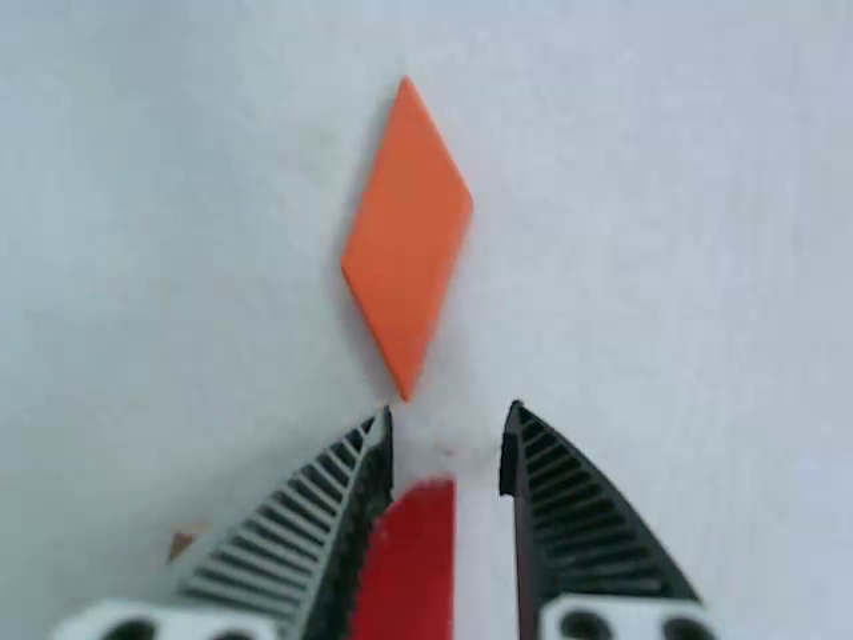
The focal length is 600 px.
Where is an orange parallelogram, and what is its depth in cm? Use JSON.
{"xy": [407, 234], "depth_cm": 15.0}
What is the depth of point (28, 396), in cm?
15.9
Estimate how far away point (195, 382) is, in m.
0.156
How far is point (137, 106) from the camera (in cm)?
16.0
